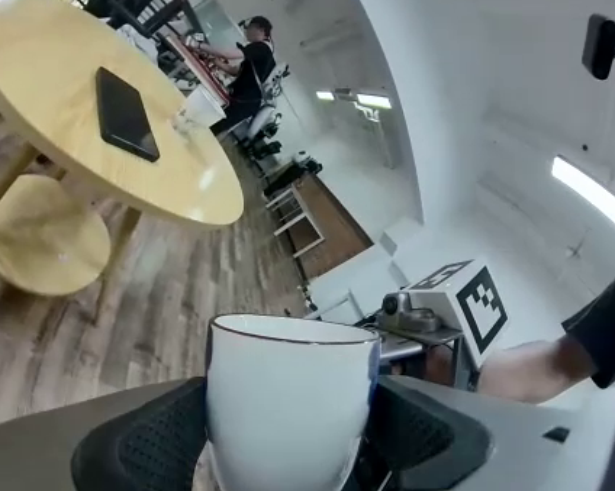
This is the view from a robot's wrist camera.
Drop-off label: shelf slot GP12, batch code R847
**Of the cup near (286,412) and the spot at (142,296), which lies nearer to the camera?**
The cup near (286,412)

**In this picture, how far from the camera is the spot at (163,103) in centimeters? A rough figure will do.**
~35 cm

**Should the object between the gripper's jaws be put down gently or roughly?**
Gently

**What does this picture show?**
A gripper holds a white cup with a dark rim in a room with a round wooden table, seen at a tilted angle.

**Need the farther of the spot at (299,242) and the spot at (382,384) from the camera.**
The spot at (299,242)

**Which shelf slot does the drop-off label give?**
The label gives shelf slot GP12.

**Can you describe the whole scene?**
The view is tilted, with a white cup between dark gripper jaws in the foreground and a round light-wood table with a dark, phone-like object on it at the upper left. A person in dark clothes and a cap is in the background, and an arm reaches in from the right near a white block with black-and-white square markers. The room has a wood-look floor, white walls and bright ceiling lights.

